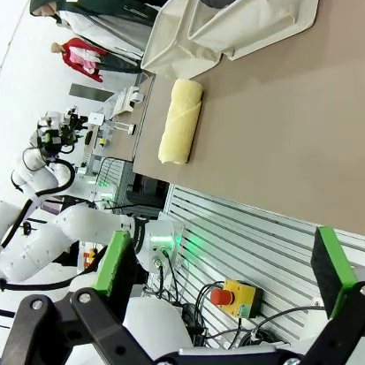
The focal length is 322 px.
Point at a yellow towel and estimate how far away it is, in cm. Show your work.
Pixel: (182, 120)
Edges: (172, 162), (190, 80)
Size in the image = √((190 − 172)² + (162 − 80)²) = 84 px
True size ≈ 21.2 cm
Distance from the camera = focal length × true size ÷ size in the image = 322 × 21.2 ÷ 84 = 81.3 cm
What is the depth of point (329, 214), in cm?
40.4
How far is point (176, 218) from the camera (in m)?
1.111
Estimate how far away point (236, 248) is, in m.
0.790
